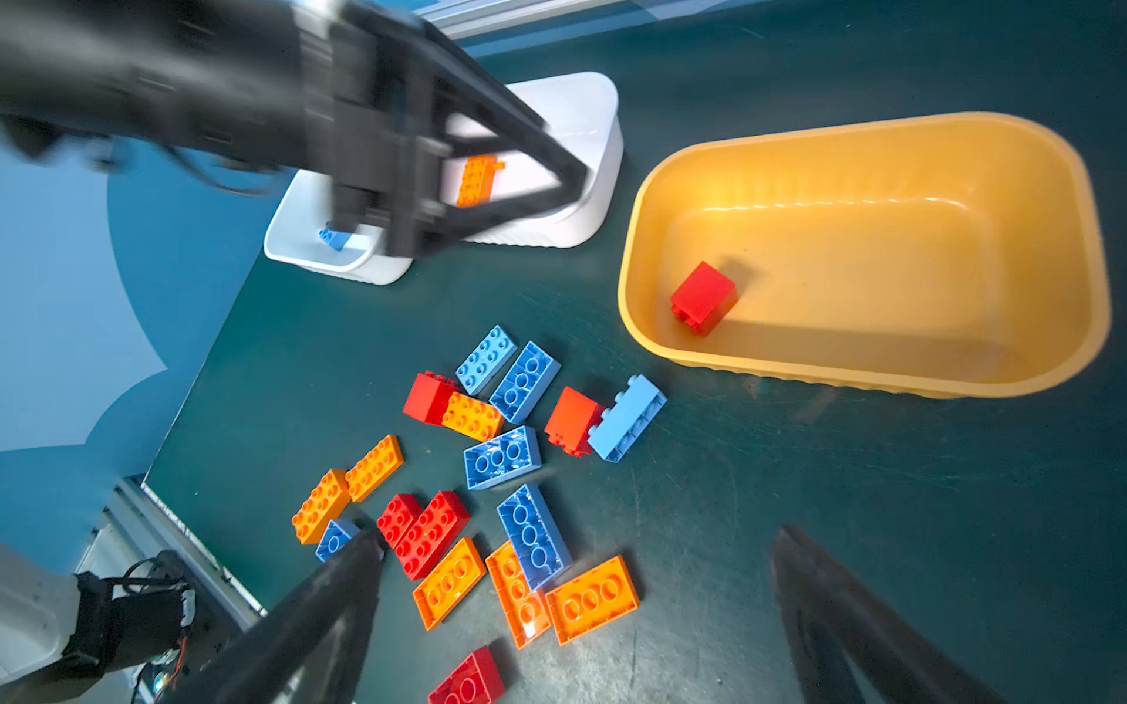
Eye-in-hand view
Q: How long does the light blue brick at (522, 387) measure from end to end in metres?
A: About 0.067 m.
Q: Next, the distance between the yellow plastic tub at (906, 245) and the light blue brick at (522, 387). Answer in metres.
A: About 0.315 m.
